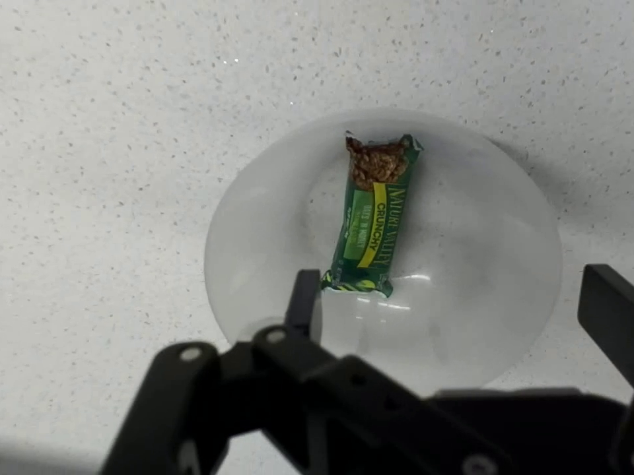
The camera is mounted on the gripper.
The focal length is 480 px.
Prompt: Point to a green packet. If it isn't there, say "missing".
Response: (368,224)

